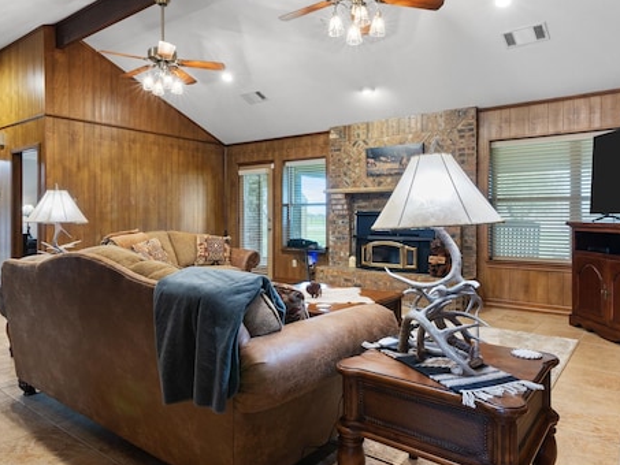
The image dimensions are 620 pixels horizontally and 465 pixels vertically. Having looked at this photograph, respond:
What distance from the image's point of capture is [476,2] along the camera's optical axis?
14.0ft

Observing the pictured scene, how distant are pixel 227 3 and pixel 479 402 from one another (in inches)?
199

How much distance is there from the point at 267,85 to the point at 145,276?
17.0 ft

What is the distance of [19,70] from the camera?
6.40m

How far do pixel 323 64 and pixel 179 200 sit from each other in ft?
11.9

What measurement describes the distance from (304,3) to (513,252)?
12.9 feet

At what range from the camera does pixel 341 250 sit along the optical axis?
706 cm

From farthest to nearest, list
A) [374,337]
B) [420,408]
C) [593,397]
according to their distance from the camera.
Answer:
[593,397], [374,337], [420,408]

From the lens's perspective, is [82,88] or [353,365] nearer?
[353,365]

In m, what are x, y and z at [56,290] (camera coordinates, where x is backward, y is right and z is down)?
(-2.30, -1.29, 0.30)

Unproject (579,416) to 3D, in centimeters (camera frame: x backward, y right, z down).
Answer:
(-276, 159, 108)

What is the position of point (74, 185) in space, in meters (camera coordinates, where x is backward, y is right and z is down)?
(-6.41, -3.38, -0.68)

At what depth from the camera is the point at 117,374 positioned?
82.3 inches

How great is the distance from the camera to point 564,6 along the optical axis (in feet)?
13.5

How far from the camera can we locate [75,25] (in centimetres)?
571

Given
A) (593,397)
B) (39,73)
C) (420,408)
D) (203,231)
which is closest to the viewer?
(420,408)

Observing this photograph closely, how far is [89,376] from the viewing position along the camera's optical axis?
2265 mm

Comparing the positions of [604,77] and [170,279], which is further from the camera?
[604,77]

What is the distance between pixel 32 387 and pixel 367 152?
5.13 metres

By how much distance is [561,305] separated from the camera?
17.9 feet

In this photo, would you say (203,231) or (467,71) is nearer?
(467,71)

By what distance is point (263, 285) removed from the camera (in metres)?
1.85

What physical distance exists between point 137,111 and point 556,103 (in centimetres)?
602
